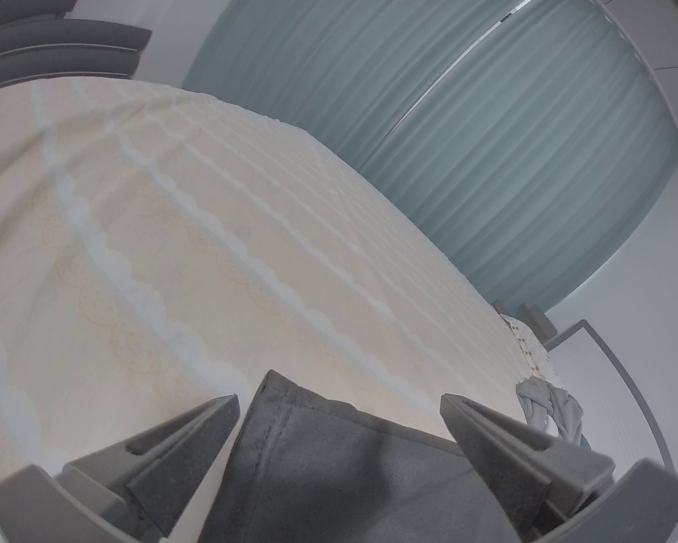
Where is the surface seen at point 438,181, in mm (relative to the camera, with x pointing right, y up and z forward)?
(580, 534, 1197)

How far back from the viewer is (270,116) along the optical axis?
126.2 centimetres

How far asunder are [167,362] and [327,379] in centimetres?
8.8

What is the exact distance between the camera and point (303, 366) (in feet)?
0.401

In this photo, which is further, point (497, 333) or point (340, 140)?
point (340, 140)

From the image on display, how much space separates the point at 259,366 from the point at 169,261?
80mm

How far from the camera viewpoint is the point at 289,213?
0.249 metres

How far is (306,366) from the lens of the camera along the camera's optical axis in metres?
0.123

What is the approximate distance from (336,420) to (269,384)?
41 millimetres

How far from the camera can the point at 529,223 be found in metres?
1.129

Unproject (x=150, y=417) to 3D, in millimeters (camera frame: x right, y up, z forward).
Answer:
(-73, -54, 57)

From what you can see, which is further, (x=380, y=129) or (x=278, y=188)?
(x=380, y=129)

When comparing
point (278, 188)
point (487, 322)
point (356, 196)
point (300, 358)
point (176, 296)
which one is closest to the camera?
point (176, 296)

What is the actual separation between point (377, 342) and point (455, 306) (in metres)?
0.373

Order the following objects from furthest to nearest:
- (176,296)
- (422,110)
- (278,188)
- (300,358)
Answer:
(422,110) → (278,188) → (300,358) → (176,296)

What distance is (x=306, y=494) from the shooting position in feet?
0.215

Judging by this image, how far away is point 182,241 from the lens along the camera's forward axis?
0.410ft

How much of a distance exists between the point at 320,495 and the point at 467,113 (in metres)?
1.549

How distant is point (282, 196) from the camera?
27.0 cm

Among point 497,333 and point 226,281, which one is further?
point 497,333

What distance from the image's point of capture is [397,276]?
33.7cm

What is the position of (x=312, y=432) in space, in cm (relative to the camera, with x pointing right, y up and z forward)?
(-1.3, -7.6, 8.9)

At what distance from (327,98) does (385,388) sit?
1.503 metres
